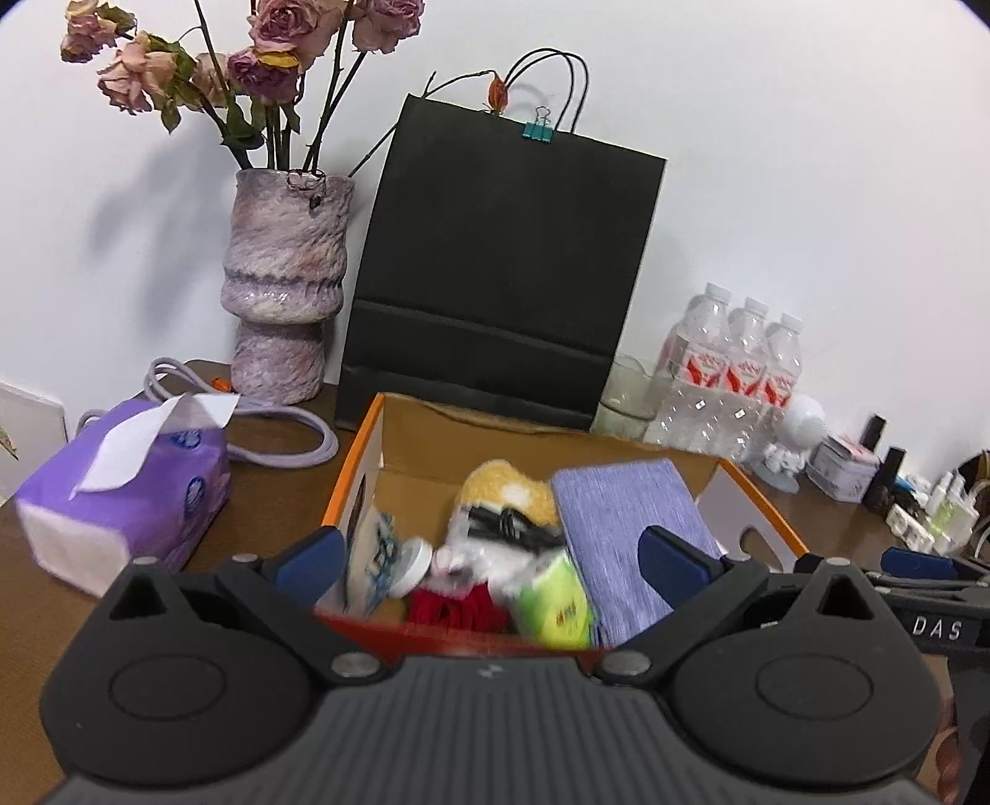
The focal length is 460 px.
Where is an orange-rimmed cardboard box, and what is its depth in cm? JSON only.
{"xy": [414, 451], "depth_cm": 38.5}
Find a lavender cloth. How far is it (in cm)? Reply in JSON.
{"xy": [606, 507], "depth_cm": 30.0}
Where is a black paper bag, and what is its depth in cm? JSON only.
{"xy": [500, 264], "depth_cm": 40.4}
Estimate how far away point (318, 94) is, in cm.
41.3
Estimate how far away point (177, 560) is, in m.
0.221
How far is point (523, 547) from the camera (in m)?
0.265
